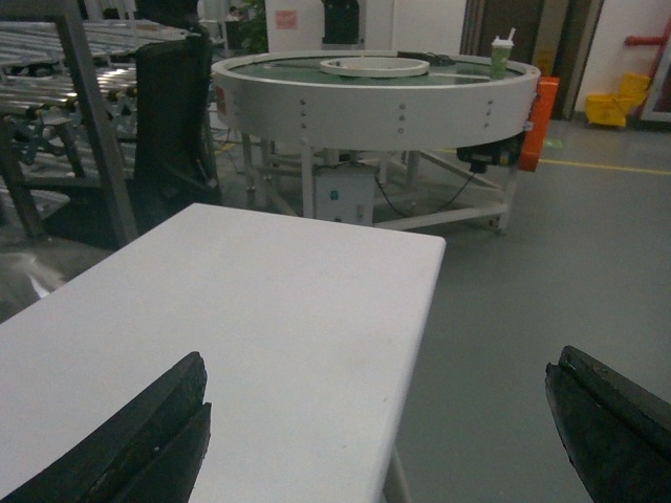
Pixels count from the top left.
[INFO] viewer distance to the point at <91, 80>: 94.9 cm
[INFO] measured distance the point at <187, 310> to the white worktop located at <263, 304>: 9.7 cm
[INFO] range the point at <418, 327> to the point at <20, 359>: 44.7 cm
